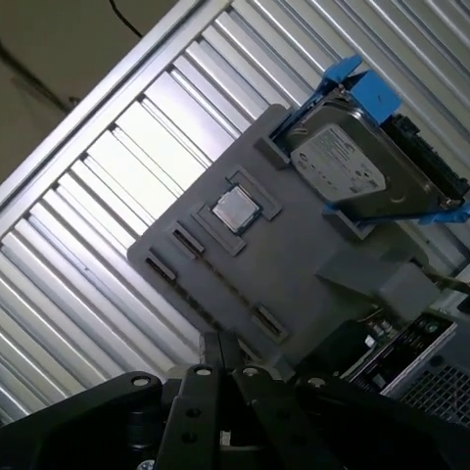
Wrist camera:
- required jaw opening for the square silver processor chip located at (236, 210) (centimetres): 3.5
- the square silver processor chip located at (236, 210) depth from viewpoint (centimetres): 35.6
